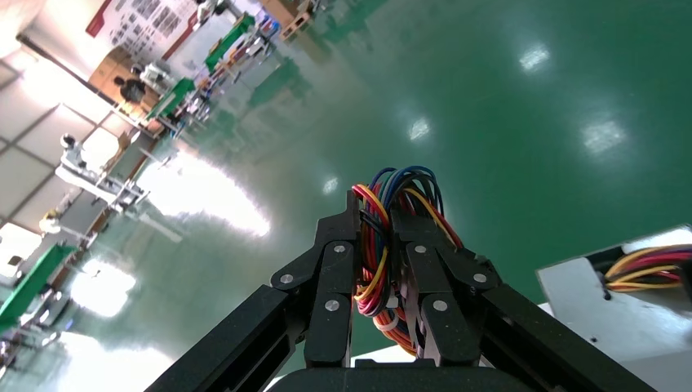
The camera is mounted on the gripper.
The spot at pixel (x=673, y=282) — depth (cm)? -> Approximately 18.8 cm.
